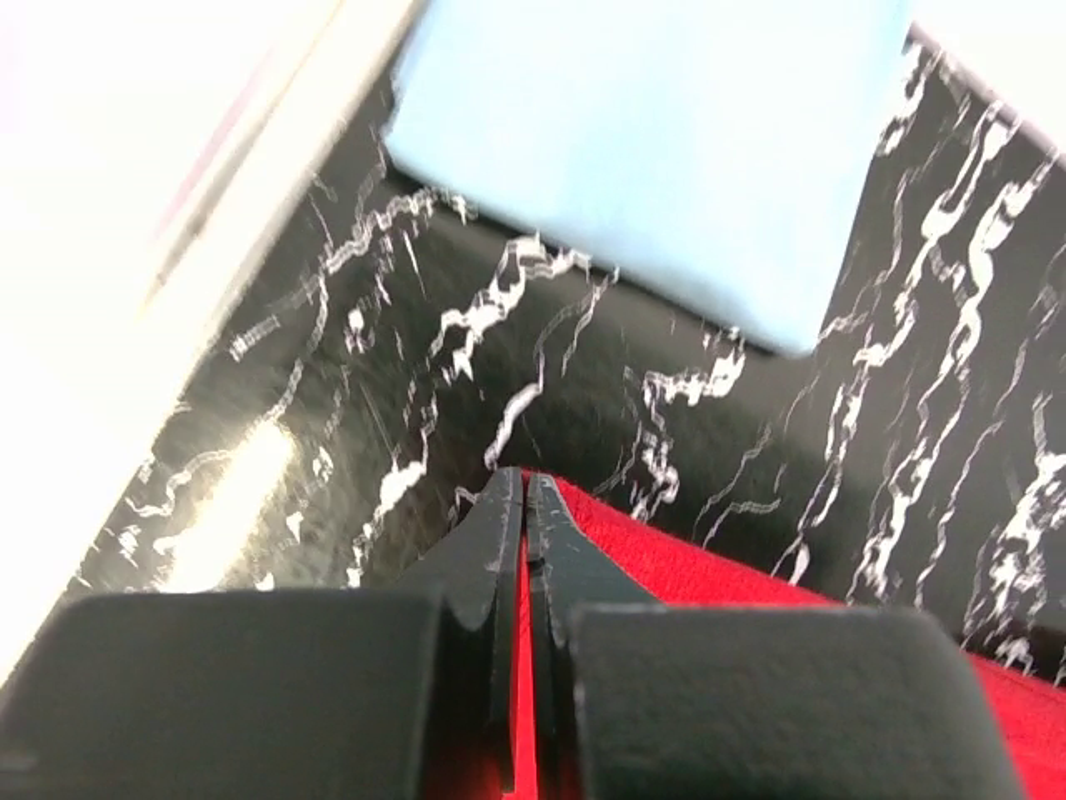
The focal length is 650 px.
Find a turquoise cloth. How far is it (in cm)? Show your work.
Pixel: (687, 142)
Edges: (410, 38), (861, 182)
Apparent size = √((861 - 410)² + (182 - 38)²) = 473 px
Actual size ≈ 25.8 cm
Distance = focal length × actual size / apparent size = 650 × 25.8 / 473 = 35.5 cm
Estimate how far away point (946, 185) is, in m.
0.42
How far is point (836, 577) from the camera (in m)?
0.39
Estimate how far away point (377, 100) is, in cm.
32.7
